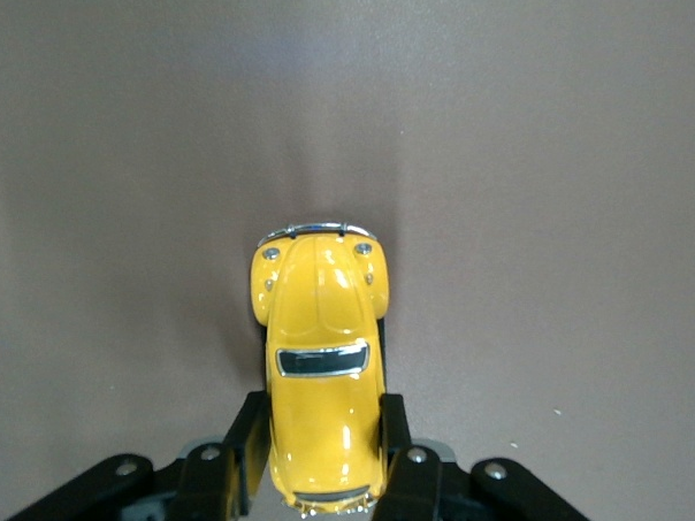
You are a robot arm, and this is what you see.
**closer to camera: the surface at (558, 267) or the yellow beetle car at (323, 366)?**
the yellow beetle car at (323, 366)

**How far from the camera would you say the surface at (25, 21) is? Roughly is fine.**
approximately 6 inches

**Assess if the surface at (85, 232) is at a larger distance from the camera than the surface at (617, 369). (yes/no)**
no

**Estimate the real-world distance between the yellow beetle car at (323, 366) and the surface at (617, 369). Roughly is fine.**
approximately 5 inches

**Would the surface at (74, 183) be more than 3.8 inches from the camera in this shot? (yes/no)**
yes

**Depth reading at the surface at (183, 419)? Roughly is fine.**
approximately 7 inches

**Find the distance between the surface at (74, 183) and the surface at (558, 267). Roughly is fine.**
approximately 7 inches

